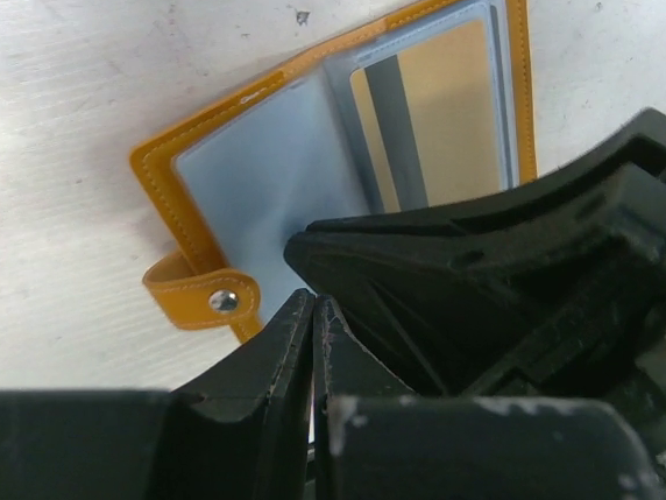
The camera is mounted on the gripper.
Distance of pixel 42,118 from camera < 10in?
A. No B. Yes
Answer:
B
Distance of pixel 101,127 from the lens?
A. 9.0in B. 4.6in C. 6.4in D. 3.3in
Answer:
C
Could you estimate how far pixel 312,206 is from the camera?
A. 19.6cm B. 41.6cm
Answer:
A
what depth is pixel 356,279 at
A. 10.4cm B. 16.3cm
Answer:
B
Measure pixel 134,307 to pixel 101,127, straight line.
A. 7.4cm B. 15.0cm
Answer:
A
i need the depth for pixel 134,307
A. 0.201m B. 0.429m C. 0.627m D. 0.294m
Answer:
A
